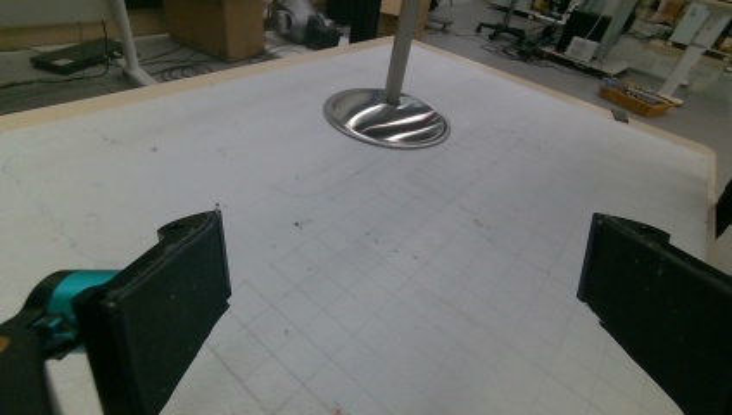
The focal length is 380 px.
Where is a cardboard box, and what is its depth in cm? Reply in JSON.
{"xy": [216, 26], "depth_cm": 205.4}
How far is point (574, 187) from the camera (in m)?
0.384
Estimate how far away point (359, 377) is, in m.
0.196
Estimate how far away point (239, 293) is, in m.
0.226
